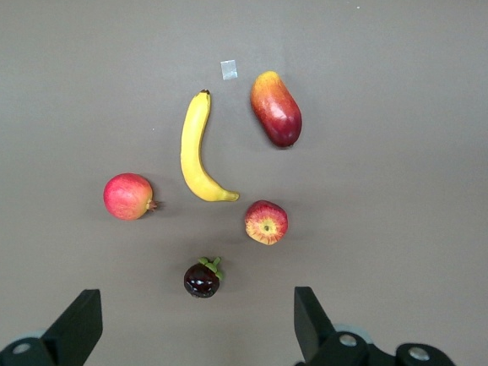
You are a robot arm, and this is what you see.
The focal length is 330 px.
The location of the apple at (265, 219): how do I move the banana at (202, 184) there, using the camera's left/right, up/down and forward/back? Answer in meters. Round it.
right: 0.10 m, then down: 0.05 m, then back: 0.02 m

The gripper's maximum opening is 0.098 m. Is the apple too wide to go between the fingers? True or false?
false

